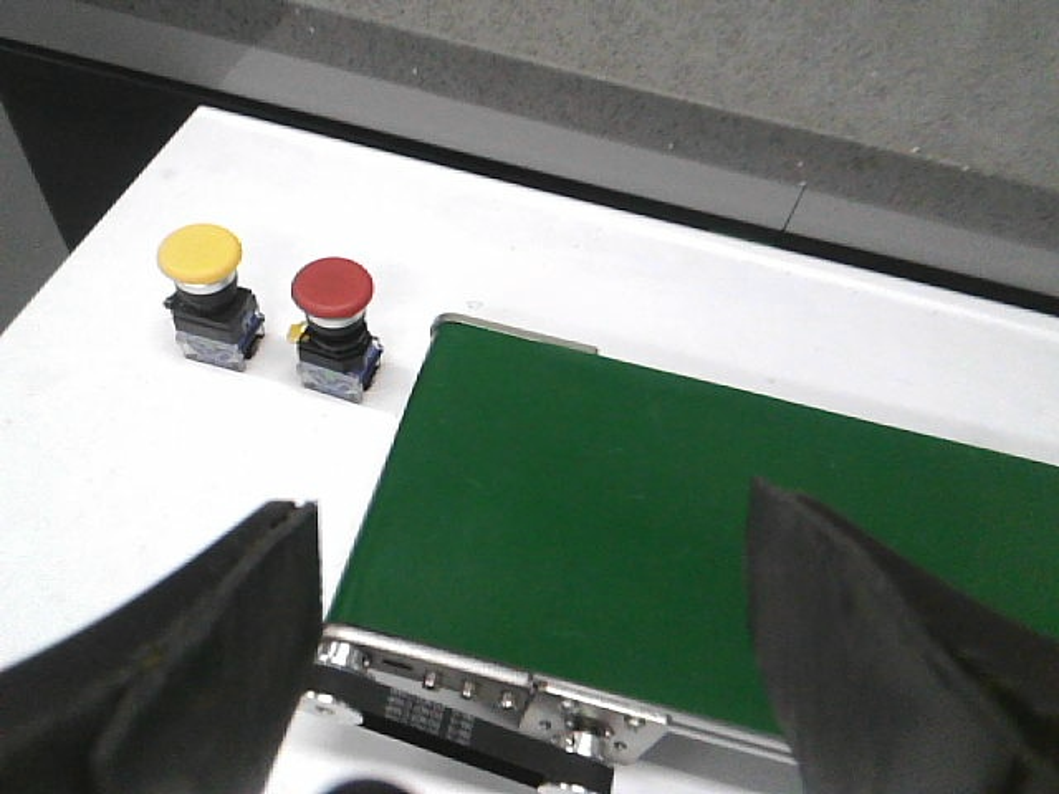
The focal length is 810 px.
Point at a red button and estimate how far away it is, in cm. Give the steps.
Pixel: (333, 288)
Edge pixels: (292, 287), (373, 287)
Span in the image = 373 - 292 = 81 px
Real span ≈ 3.8 cm
Depth = focal length · real span / span in the image = 810 · 3.8 / 81 = 38.0 cm
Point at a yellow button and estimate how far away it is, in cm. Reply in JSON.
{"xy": [201, 252], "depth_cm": 39.1}
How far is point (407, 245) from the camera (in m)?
0.516
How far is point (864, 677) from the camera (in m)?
0.087
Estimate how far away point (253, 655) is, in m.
0.094
